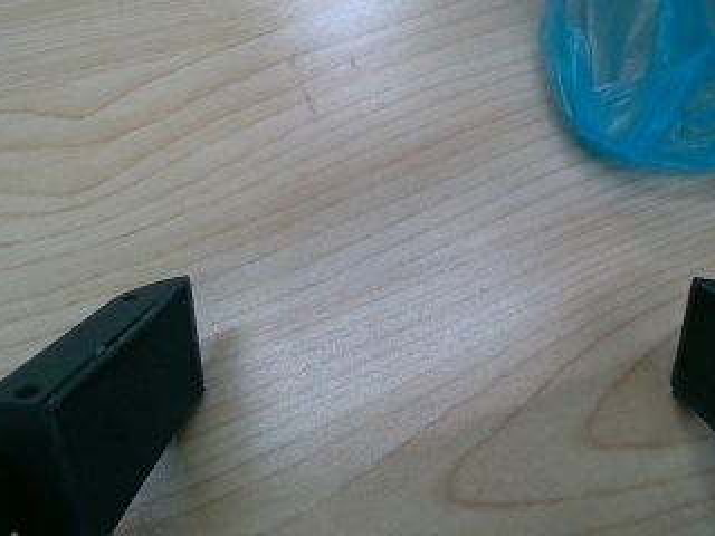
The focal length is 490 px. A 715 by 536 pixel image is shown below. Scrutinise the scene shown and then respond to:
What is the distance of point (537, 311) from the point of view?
0.327ft

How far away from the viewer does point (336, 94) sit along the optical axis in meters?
0.130

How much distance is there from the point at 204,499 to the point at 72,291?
5.4cm

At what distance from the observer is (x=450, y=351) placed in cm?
9.7

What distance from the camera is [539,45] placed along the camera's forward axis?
13.5 cm

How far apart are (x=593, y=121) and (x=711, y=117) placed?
31mm

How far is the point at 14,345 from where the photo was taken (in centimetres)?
10.4

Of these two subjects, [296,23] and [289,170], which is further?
[296,23]

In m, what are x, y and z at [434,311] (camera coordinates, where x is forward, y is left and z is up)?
(0.101, -0.016, -0.009)

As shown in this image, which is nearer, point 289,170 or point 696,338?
point 696,338

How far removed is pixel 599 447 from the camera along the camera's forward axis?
0.286 feet

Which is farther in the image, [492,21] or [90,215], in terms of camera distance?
[492,21]

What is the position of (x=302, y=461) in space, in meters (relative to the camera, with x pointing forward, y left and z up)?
(0.090, 0.010, -0.036)

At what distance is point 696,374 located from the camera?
0.249 feet

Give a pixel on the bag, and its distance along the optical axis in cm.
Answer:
(711, 77), 11.6 cm

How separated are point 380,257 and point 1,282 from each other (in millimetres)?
84

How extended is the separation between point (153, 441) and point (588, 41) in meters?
0.140

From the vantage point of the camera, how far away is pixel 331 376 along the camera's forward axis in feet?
0.317
